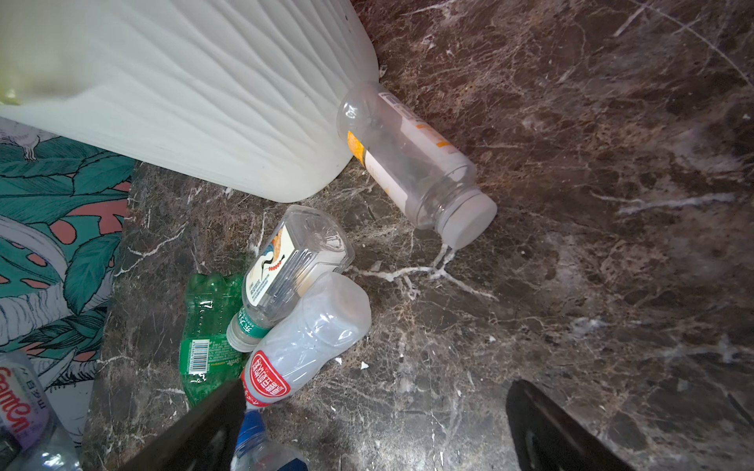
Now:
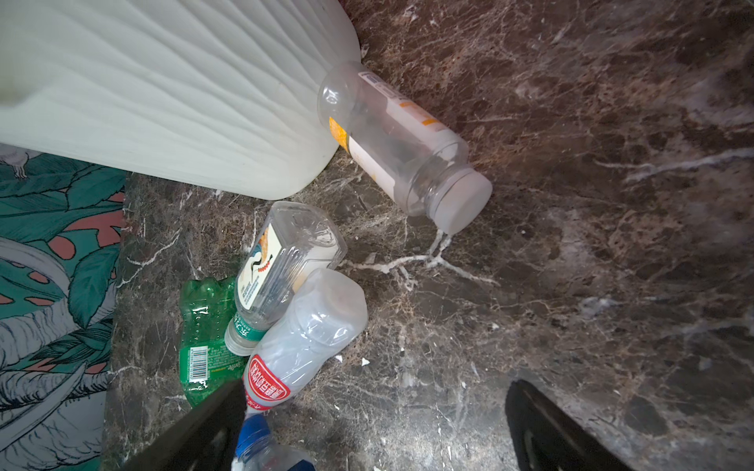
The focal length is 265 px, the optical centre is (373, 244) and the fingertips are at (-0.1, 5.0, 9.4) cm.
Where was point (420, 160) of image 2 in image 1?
[433, 179]
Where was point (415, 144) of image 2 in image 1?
[428, 164]
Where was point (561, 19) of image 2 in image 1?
[567, 62]
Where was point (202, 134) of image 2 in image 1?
[229, 137]
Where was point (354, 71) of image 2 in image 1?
[373, 91]
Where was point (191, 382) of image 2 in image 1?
[190, 374]
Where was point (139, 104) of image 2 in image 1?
[177, 105]
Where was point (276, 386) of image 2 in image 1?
[277, 382]
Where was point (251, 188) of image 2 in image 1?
[264, 189]
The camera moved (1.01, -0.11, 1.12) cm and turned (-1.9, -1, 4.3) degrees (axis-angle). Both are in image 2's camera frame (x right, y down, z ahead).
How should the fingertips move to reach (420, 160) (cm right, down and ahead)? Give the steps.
In image 1: (433, 179)
Lens distortion: small
Without the rotation = (433, 179) rotated by (1.9, 1, -4.3) degrees = (433, 165)
Shift in x = 433 − 420 = 13 px
Pixels from centre = 433 − 373 = 60 px
Depth = (focal length × move right − pixels from centre × move ahead) ÷ shift = (265 × 1.01 − 60 × 1.12) ÷ 13 = (267.65 − 67.2) ÷ 13 = 200.45 ÷ 13 = 15.4 cm
Right of the camera ≈ 2.8 cm
Down from the camera ≈ -4.6 cm
From the fingertips = (right, down, depth) − fingertips = (2.8, -4.6, 15.4) − (-0.1, 5.0, 9.4) = (2.9, -9.6, 6.0) cm
If I closed now, would that point be between the fingertips? no
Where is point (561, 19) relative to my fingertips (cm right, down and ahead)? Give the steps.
In image 1: (567, 62)
Lens distortion: small
Without the rotation = (567, 62) rotated by (1.9, 1, -4.3) degrees = (564, 31)
Shift in y = 31 − 19 = 12 px
Pixels from centre = 31 − 244 = -213 px
Depth = (focal length × move down − pixels from centre × move ahead) ÷ shift = (265 × (-0.11) − (-213) × 1.12) ÷ 12 = (-29.15 − (-238.56)) ÷ 12 = 209.41 ÷ 12 = 17.5 cm
Right of the camera ≈ 12.4 cm
Down from the camera ≈ -14.0 cm
From the fingertips = (right, down, depth) − fingertips = (12.4, -14.0, 17.5) − (-0.1, 5.0, 9.4) = (12.5, -19.0, 8.1) cm
If I closed now, would that point be between the fingertips? no
